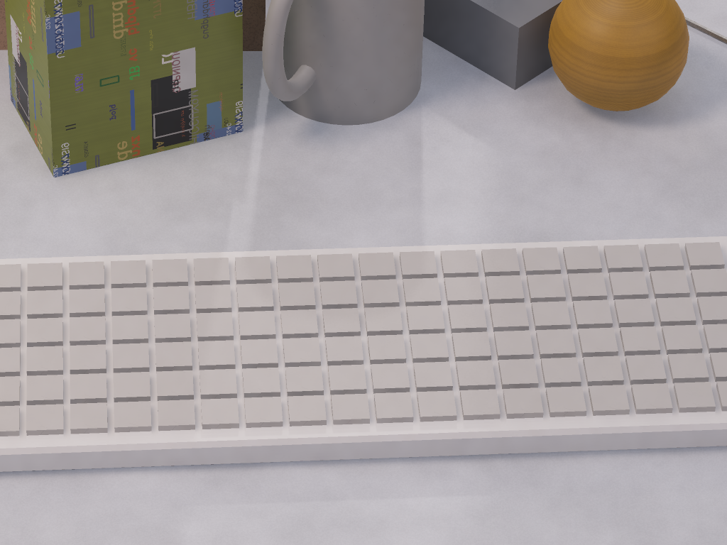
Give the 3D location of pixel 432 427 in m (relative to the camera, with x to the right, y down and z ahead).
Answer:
(0.030, 0.068, 1.433)

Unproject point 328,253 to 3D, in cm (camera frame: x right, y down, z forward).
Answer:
(-1.6, -0.9, 152.1)

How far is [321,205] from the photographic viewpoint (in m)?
1.569

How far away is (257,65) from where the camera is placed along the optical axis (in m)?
1.652

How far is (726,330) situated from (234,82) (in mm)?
276

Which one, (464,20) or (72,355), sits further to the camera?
(464,20)

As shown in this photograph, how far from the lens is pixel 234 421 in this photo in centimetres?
143.0

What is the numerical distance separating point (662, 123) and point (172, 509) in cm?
35.7

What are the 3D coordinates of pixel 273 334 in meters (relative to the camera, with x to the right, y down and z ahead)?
(-0.040, 0.028, 1.473)

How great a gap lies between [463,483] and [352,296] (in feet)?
0.378

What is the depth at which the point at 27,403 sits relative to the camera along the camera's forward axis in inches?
56.61

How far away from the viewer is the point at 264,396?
1.445 meters

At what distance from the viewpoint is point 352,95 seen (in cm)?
160.5

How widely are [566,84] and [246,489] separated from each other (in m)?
0.306

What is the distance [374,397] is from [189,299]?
0.107m

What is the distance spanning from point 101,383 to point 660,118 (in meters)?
0.341

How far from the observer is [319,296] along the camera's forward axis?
1498 mm

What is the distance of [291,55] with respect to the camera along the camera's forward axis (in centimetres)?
160.3

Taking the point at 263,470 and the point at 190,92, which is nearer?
the point at 263,470

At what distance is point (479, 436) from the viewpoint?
1.432 meters
